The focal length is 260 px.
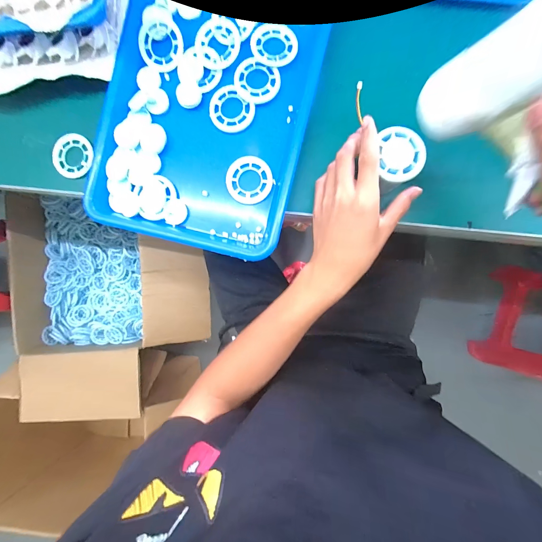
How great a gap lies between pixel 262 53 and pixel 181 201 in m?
0.210

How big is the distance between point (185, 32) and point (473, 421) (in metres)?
1.365

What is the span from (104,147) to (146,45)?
14.3 centimetres

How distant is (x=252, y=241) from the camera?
1.115ft

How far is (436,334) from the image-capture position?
108.9cm

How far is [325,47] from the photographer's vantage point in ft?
1.022

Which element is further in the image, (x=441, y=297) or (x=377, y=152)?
(x=441, y=297)

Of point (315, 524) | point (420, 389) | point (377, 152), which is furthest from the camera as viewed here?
point (420, 389)

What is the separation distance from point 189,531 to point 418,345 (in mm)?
1169

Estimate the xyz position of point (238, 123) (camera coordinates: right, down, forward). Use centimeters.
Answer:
(-4.2, -18.9, 33.9)

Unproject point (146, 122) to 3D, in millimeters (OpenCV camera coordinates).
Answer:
(-164, -196, 349)

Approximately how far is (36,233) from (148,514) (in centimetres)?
88.8

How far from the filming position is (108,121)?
337 mm

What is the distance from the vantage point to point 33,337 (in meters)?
0.785

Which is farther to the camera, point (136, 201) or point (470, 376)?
point (470, 376)

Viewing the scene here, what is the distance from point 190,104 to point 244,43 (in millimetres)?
99

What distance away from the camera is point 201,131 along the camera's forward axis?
1.127ft

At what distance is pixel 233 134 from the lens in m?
0.342

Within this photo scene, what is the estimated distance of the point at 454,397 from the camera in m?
1.031

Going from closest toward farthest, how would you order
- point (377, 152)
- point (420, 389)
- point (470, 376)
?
point (377, 152) → point (420, 389) → point (470, 376)

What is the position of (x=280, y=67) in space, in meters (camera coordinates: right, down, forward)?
(0.012, -0.255, 0.334)

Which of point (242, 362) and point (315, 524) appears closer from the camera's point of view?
point (315, 524)

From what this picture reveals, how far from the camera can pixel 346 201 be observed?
27.1 cm
